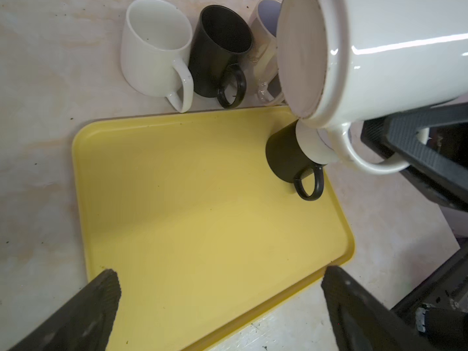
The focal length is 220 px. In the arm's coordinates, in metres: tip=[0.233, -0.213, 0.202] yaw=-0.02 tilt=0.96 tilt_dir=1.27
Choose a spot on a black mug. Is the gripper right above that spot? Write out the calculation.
Black mug: pixel (286, 154)
Where the gripper would land: (158, 275)
Offset right in the picture: about 0.168 m
Offset up in the picture: about 0.152 m
Picture right, in the arm's axes = (cos(yaw), sin(yaw)) = (cos(-0.02), sin(-0.02)) = (1.000, -0.020)
Picture up, in the arm's axes = (-sin(yaw), cos(yaw)) = (0.020, 1.000)
Move = offset right * picture right + offset up * picture up = 0.168 * (1.000, -0.020) + 0.152 * (0.020, 1.000) = (0.171, 0.149) m
New position = tip + move = (0.233, -0.213) + (0.171, 0.149) = (0.404, -0.064) m
Length of the move = sqrt(0.171^2 + 0.149^2) = 0.227 m
Lined up (within 0.02 m)? 0.227 >= 0.02, so no
